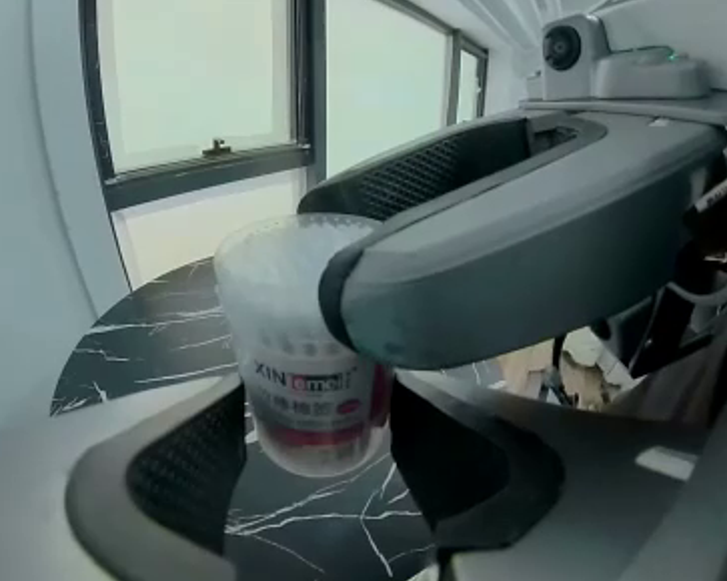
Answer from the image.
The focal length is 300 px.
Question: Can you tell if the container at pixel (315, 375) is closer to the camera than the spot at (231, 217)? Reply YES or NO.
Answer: YES.

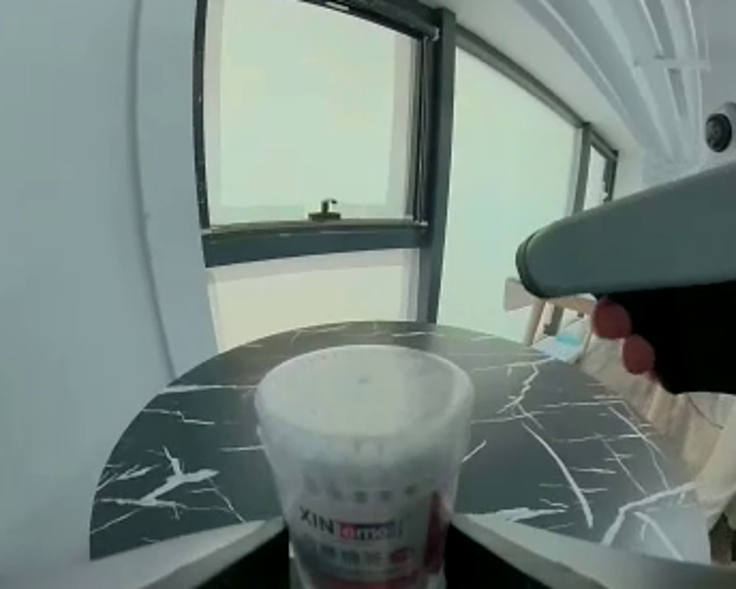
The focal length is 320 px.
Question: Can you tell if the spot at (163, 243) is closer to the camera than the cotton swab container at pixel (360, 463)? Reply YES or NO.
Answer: NO.

